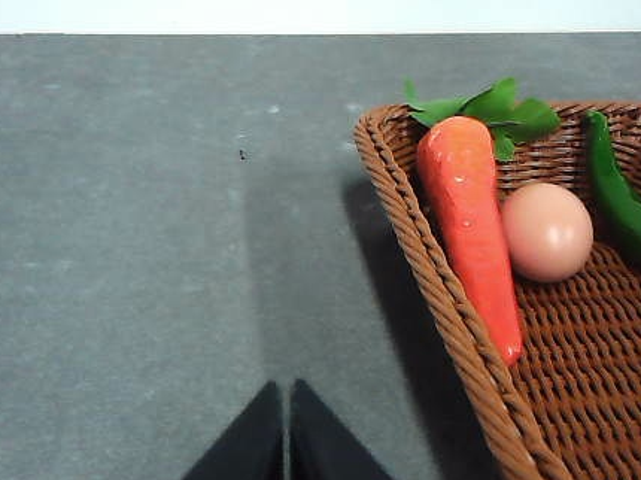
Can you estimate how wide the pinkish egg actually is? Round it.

4 centimetres

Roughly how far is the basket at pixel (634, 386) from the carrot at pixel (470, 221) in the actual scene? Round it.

10 centimetres

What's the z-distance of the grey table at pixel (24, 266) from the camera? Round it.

36 centimetres

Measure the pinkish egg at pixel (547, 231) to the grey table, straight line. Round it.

26 centimetres

